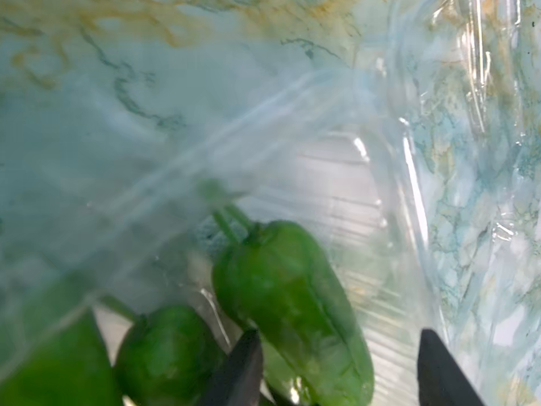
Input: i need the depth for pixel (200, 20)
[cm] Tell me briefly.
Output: Maybe 10.0 centimeters.
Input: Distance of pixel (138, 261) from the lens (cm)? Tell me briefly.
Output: 11.1 centimeters, roughly.
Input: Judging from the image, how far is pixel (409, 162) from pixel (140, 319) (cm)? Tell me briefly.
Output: Around 11.8 centimeters, point to point.
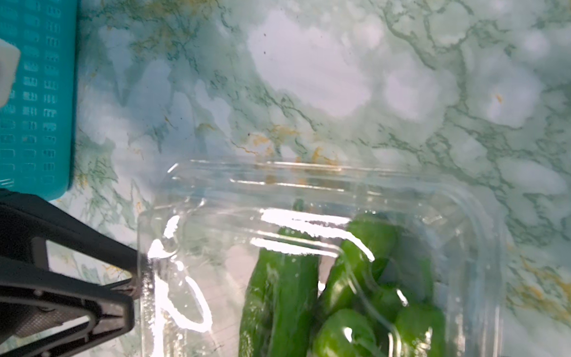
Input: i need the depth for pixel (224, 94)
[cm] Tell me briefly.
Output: Maybe 20.4 centimeters.
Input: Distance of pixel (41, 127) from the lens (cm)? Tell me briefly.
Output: 30.6 centimeters, roughly.
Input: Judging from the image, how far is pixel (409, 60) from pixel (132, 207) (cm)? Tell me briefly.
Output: Around 21.7 centimeters, point to point.
